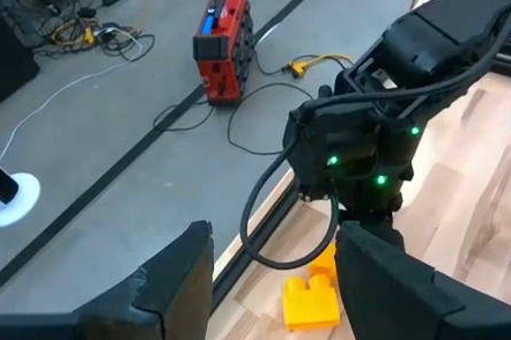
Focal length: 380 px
The off-center distance of the orange-yellow block seen at [309, 303] from the gripper centerline is 3 inches right.
The orange-yellow block seen at [309, 303] has a depth from the camera of 18 inches.
